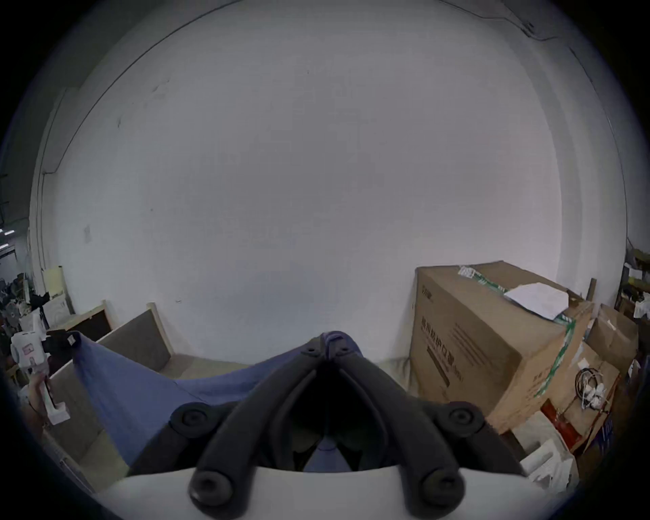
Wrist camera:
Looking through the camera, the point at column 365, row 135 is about 66.8 cm away.
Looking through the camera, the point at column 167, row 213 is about 76.8 cm away.
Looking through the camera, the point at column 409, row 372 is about 77.7 cm away.
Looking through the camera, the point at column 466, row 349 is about 40.2 cm away.
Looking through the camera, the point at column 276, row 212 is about 75.9 cm away.
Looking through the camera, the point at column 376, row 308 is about 83.9 cm away.
